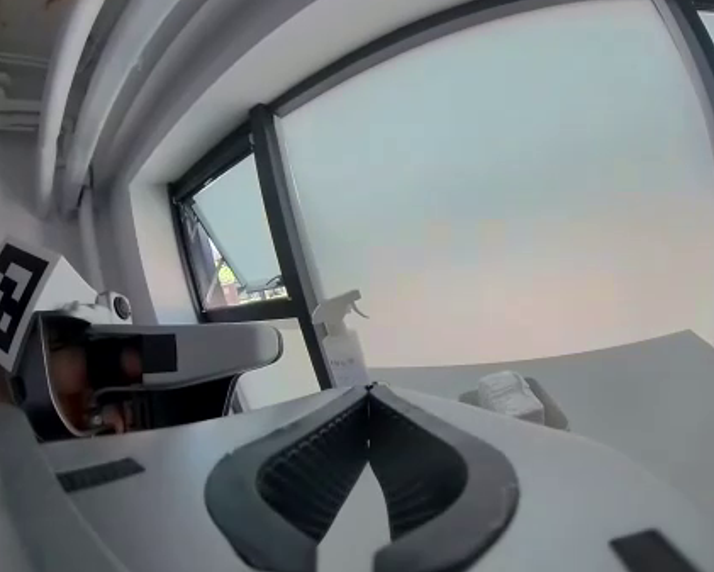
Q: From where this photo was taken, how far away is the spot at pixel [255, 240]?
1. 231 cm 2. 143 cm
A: 2
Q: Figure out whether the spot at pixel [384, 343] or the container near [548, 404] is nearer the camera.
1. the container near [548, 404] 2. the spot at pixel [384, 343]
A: 1
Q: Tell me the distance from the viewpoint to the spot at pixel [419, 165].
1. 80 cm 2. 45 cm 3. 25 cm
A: 1
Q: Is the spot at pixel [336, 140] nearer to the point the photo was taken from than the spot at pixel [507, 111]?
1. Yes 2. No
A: 2
